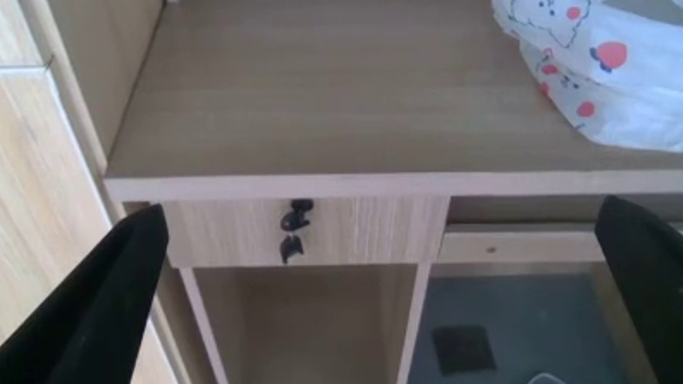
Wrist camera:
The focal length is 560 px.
<question>In terms of distance from the camera, does the surface at x=274, y=346 exceed the surface at x=90, y=183?</question>
<answer>yep</answer>
<question>Could you work out the distance between the surface at x=405, y=4 and the surface at x=90, y=183? In cm, please.</question>
<answer>44.1 cm</answer>
<question>Compare the depth of the surface at x=405, y=4 and the surface at x=477, y=377; which is closer to the camera?</question>
<answer>the surface at x=405, y=4</answer>
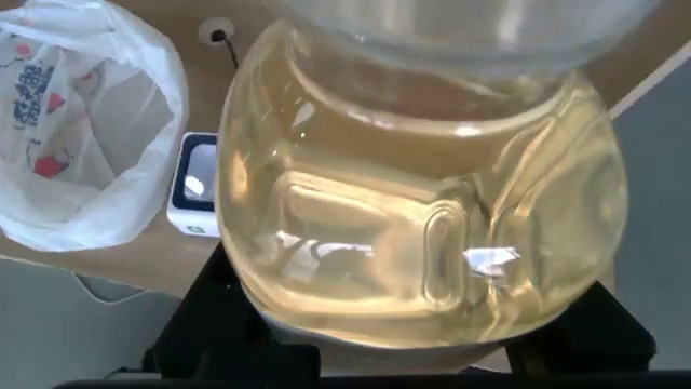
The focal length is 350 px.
<question>In terms of distance from the camera, does the surface at x=12, y=321 exceed the surface at x=79, y=89?</question>
<answer>yep</answer>
<question>Could you work out the distance between the surface at x=79, y=89 and the surface at x=41, y=193? In cm, please.</question>
<answer>19.6 cm</answer>
<question>Compare the depth of the surface at x=41, y=193 and the surface at x=8, y=312; which is closer to the camera?</question>
<answer>the surface at x=41, y=193</answer>
